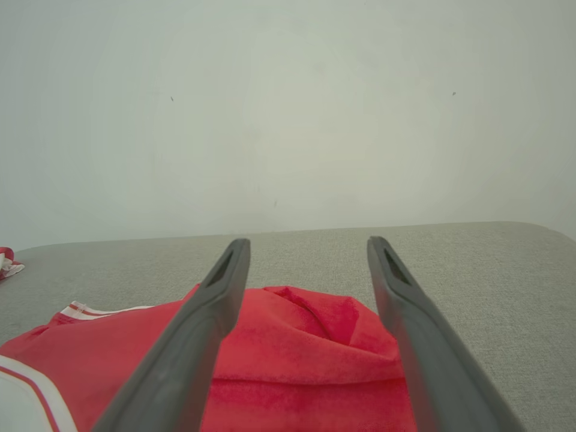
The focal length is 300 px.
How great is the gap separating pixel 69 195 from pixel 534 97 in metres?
1.094

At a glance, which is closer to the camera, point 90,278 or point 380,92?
point 90,278

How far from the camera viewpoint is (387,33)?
1.752 ft

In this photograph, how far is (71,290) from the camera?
41.5 centimetres

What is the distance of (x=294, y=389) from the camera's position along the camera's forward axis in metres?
0.204

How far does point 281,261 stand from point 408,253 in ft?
0.574

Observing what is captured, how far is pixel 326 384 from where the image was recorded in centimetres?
19.9

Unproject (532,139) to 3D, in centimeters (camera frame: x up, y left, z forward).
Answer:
(15.8, -50.1, 55.1)

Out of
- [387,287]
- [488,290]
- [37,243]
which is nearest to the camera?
[387,287]

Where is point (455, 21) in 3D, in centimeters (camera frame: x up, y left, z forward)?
(36.0, -30.8, 50.5)

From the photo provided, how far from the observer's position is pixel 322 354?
20.1cm

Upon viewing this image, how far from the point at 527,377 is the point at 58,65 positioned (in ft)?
3.119

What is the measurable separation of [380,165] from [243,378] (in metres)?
0.528

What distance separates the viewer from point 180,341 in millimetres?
72

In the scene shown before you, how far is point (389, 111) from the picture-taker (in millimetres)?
583

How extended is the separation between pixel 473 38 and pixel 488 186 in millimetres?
300

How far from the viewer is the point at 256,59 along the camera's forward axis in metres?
0.593

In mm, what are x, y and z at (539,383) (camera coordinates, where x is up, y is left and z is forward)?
(-130, -193, 203)

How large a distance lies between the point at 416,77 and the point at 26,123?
902 millimetres

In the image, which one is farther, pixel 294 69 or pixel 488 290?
pixel 294 69

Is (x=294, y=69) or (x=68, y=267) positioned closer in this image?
(x=68, y=267)

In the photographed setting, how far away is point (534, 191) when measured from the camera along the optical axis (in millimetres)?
585

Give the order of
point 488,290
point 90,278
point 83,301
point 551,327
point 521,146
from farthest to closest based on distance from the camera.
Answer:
point 521,146
point 90,278
point 83,301
point 488,290
point 551,327
